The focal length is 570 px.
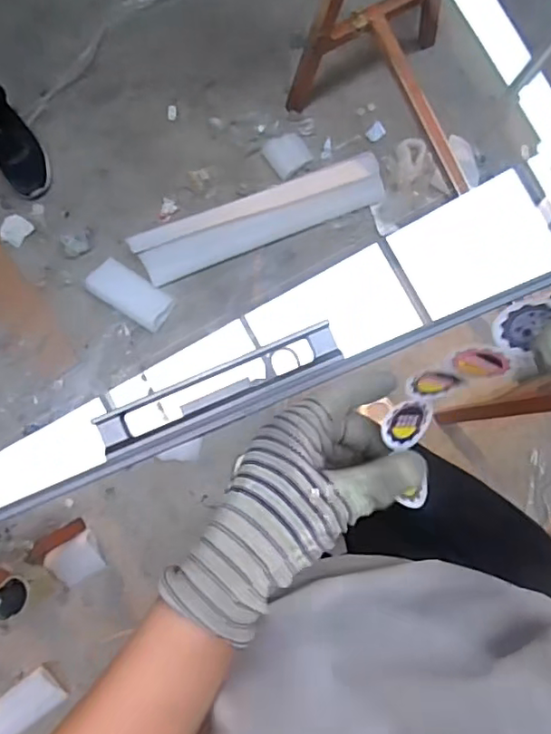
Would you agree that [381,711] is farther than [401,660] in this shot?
No

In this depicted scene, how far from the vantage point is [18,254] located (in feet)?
4.346

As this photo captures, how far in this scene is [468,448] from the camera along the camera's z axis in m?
1.285

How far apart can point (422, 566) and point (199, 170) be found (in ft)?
3.763

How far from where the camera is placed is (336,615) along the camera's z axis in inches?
13.65

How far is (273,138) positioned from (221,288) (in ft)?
1.228

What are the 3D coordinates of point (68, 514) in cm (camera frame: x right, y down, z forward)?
(-47.4, 33.7, 130.4)

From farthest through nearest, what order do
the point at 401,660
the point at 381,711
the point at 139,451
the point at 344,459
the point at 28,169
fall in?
the point at 28,169 > the point at 139,451 > the point at 344,459 > the point at 401,660 > the point at 381,711

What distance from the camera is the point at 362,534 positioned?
56.2cm

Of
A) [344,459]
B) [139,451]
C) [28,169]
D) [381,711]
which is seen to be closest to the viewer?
[381,711]

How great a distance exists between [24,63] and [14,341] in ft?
2.154

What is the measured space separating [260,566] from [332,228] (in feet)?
3.761

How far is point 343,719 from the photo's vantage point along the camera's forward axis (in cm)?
25.5

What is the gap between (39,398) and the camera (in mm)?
1294

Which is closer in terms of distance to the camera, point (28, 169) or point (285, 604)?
point (285, 604)

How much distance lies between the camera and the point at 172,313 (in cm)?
132.5

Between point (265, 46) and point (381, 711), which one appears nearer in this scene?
point (381, 711)

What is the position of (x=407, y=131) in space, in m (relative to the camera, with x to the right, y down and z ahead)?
(0.316, -0.564, 1.366)

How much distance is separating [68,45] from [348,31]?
2.243 feet

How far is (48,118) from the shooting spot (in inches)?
53.37

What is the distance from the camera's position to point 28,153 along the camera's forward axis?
1286mm

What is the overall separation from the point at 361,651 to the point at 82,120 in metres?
1.384

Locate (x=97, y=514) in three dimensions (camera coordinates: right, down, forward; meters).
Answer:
(-0.413, 0.341, 1.321)
